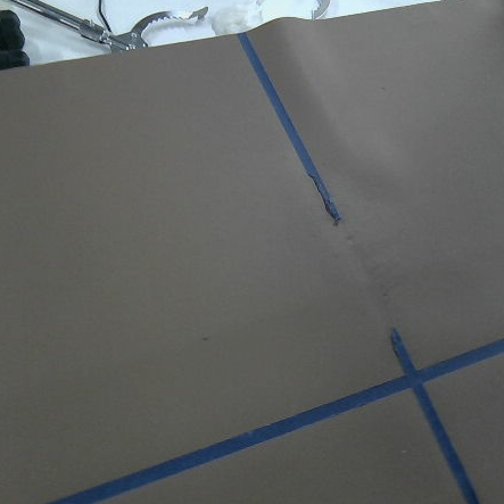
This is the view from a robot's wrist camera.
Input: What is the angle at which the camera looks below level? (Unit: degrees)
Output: 61
